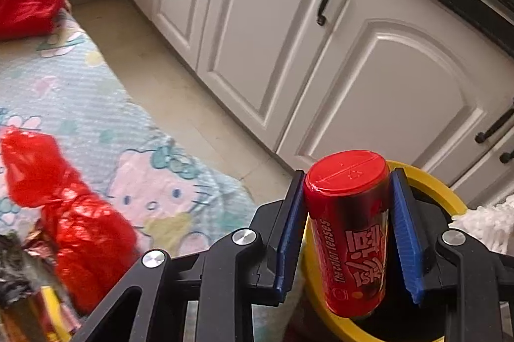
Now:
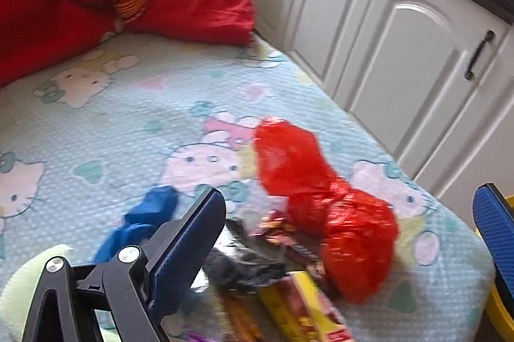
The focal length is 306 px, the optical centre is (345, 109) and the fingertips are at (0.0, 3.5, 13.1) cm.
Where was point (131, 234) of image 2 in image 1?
out of view
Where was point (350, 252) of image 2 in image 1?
[68, 271]
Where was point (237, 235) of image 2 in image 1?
[5, 250]
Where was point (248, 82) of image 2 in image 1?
[40, 76]
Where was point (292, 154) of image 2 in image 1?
[28, 165]
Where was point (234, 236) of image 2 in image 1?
out of view
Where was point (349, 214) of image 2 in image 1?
[68, 228]
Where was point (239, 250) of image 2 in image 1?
out of view
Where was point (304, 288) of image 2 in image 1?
[50, 304]
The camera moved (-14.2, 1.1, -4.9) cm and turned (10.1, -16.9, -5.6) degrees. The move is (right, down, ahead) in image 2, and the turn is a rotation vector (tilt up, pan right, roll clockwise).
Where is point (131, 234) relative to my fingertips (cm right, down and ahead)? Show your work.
Same point in image 1: out of view, so can't triangulate
Depth by eye ≈ 14.4 cm
Right of the camera ≈ -13.3 cm
Down from the camera ≈ 7.8 cm
From the fingertips = (right, down, depth) − fingertips = (-13.3, 7.8, 14.4) − (0.0, 3.5, 13.1) = (-13.3, 4.3, 1.3) cm
Would closing now pinch that exact spot? no
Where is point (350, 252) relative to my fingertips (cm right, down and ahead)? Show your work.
Same point in image 1: (68, 271)
Lens distortion: too large to triangulate
Depth by eye ≈ 17.9 cm
Right of the camera ≈ 0.3 cm
Down from the camera ≈ 9.1 cm
From the fingertips = (right, down, depth) − fingertips = (0.3, 9.1, 17.9) − (0.0, 3.5, 13.1) = (0.3, 5.6, 4.8) cm
Would closing now pinch that exact spot? no
